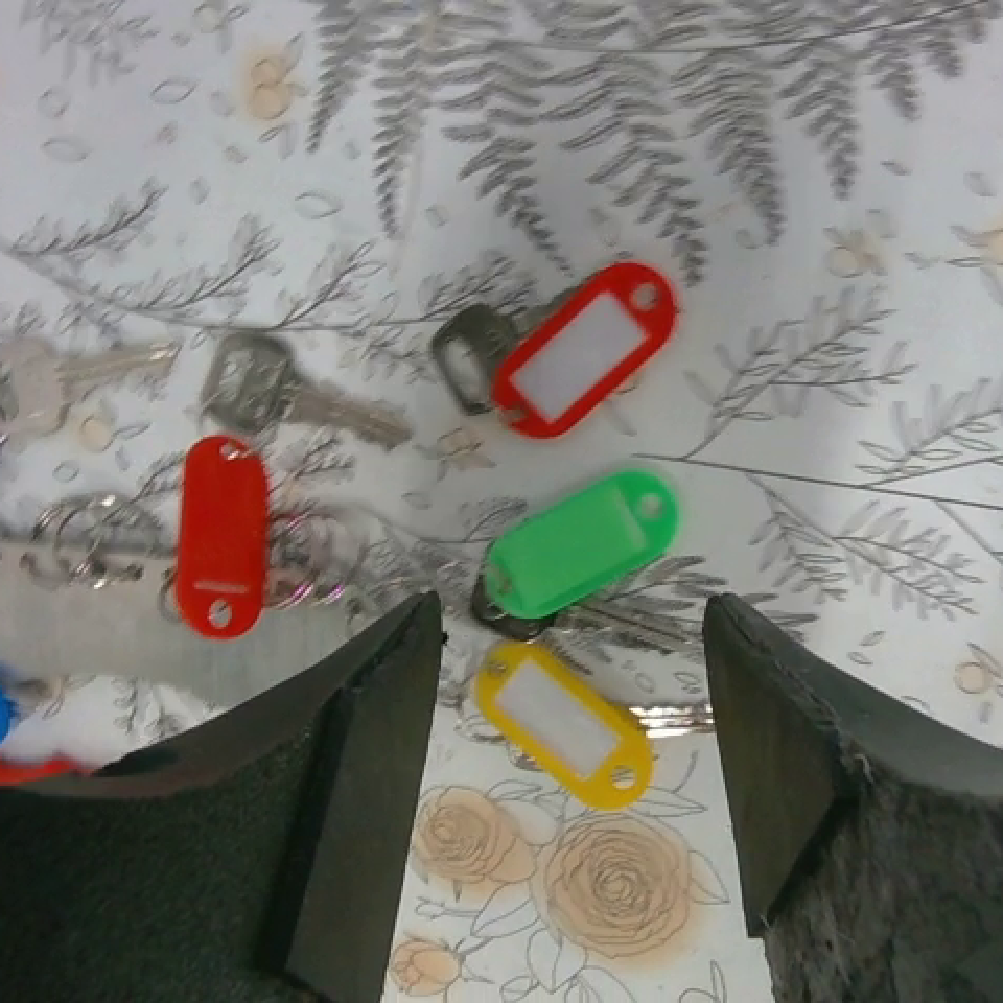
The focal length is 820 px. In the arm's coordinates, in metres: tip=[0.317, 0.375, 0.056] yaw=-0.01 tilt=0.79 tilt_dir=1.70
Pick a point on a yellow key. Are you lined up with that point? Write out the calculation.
Yellow key: pixel (586, 740)
Where the gripper would land, going straight down: (602, 574)
Error right in the picture: about -0.005 m
Error up in the picture: about -0.041 m
Picture right, in the arm's axes = (cos(yaw), sin(yaw)) = (cos(-0.01), sin(-0.01)) = (1.000, -0.010)
Picture up, in the arm's axes = (-sin(yaw), cos(yaw)) = (0.010, 1.000)
Move = error right * picture right + error up * picture up = -0.005 * (1.000, -0.010) + (-0.041) * (0.010, 1.000) = (-0.005, -0.041) m
Goal = tip + move = (0.317, 0.375) + (-0.005, -0.041) = (0.312, 0.334) m
Distance to move = sqrt((-0.005)^2 + (-0.041)^2) = 0.041 m
Lined up (within 0.02 m)? 0.041 >= 0.02, so no
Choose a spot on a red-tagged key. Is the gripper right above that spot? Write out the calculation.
Red-tagged key: pixel (619, 318)
Where the gripper would land, going straight down: (602, 574)
Error right in the picture: about 0.003 m
Error up in the picture: about 0.058 m
Picture right, in the arm's axes = (cos(yaw), sin(yaw)) = (cos(-0.01), sin(-0.01)) = (1.000, -0.010)
Picture up, in the arm's axes = (-sin(yaw), cos(yaw)) = (0.010, 1.000)
Move = error right * picture right + error up * picture up = 0.003 * (1.000, -0.010) + 0.058 * (0.010, 1.000) = (0.004, 0.058) m
Goal = tip + move = (0.317, 0.375) + (0.004, 0.058) = (0.321, 0.433) m
Distance to move = sqrt(0.004^2 + 0.058^2) = 0.058 m
Lined up (within 0.02 m)? 0.058 >= 0.02, so no
